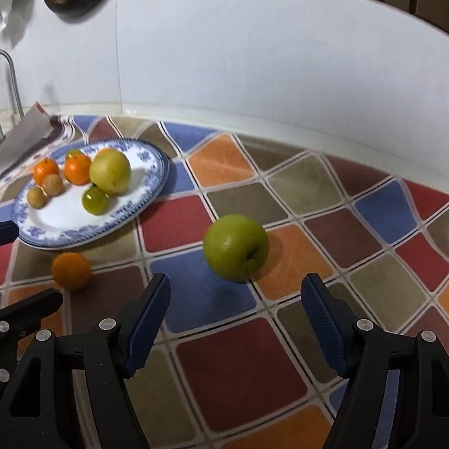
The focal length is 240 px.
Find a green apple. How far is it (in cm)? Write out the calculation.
Location: (235, 245)
Opposite edges: (216, 220), (255, 272)
Size in the image = sqrt((255 - 216)^2 + (272 - 220)^2) = 65 px
True size ≈ 4.6 cm
Depth = focal length * true size / size in the image = 240 * 4.6 / 65 = 17.0 cm
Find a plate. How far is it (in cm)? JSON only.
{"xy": [63, 223], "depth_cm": 20.7}
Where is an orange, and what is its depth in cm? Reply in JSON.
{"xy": [71, 273], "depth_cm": 14.7}
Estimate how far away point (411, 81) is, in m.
0.190
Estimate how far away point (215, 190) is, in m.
0.268
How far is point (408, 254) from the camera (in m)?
0.211
